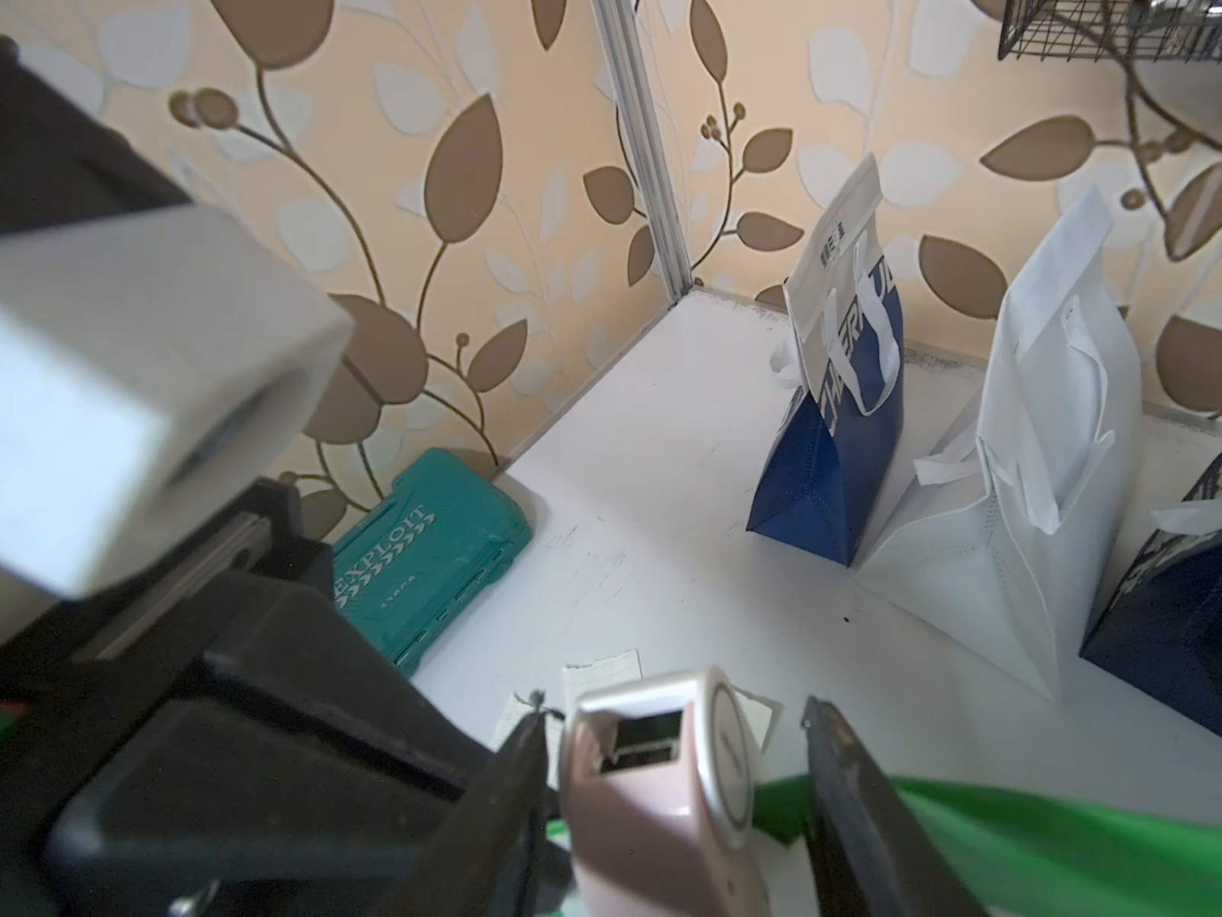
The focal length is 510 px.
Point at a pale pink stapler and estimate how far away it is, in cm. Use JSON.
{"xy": [661, 756], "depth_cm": 8.9}
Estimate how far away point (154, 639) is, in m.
0.101
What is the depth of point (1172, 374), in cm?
49.9
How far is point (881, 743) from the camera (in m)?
0.387
